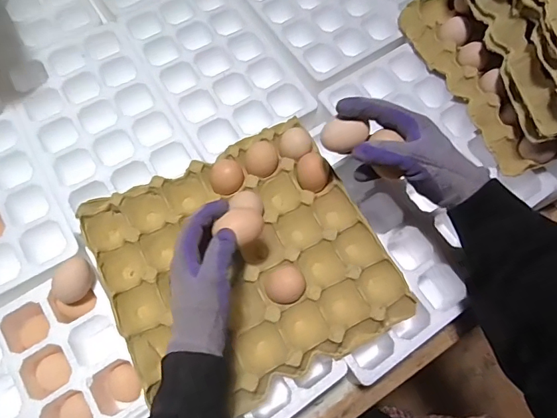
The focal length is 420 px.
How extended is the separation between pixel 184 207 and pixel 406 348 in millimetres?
311

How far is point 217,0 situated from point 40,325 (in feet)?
1.773

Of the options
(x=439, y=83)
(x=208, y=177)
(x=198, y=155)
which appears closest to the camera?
(x=208, y=177)

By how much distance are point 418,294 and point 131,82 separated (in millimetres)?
484

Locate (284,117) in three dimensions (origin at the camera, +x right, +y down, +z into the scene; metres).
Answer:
(0.008, -0.129, 0.584)

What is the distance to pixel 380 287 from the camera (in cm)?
48.7

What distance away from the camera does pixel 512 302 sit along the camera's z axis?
0.379 m

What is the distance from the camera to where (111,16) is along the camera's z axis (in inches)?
25.27

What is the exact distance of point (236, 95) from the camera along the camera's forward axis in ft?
1.957

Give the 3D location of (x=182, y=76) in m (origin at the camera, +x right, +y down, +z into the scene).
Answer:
(-0.141, -0.195, 0.605)

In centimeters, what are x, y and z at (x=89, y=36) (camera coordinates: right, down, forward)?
(-28.8, -26.2, 62.5)

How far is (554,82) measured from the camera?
0.470 meters

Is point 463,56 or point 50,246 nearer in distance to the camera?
point 50,246

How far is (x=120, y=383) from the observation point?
1.587 ft

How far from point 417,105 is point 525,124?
144mm

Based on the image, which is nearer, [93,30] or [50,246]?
[50,246]

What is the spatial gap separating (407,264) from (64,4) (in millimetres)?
657

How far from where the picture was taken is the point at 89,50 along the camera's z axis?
61.7cm

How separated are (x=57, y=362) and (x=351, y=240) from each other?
37.8cm

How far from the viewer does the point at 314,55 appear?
0.632 meters

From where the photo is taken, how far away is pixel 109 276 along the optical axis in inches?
18.21

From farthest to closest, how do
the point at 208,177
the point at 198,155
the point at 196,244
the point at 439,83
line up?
the point at 439,83 → the point at 198,155 → the point at 208,177 → the point at 196,244

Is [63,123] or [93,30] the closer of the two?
[63,123]
